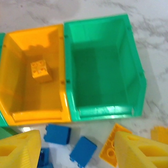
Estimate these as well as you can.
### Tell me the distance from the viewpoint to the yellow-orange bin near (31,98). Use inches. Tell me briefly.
Around 11.8 in.

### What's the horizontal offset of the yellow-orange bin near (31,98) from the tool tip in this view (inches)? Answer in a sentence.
It's 4.0 in left.

